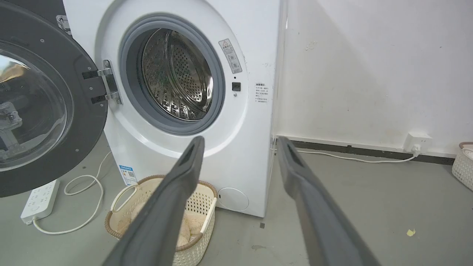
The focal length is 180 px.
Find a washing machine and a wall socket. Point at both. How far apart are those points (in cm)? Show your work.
Washing machine: pixel (125, 92), depth ≈ 58.0 cm
Wall socket: pixel (418, 139), depth ≈ 85.8 cm
Difference across the image ≈ 127.8 cm
Depth difference = 85.8 - 58.0 = 27.8 cm
Straight-line distance = sqrt(difference across the image^2 + depth difference^2) = sqrt(127.8^2 + 27.8^2) = 130.8 cm
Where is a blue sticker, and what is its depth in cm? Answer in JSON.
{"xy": [127, 172], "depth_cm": 74.5}
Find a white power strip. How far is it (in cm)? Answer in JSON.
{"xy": [38, 208], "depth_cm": 68.7}
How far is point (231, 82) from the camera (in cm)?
46.3
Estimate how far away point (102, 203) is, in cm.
74.4
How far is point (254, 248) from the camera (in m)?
0.577
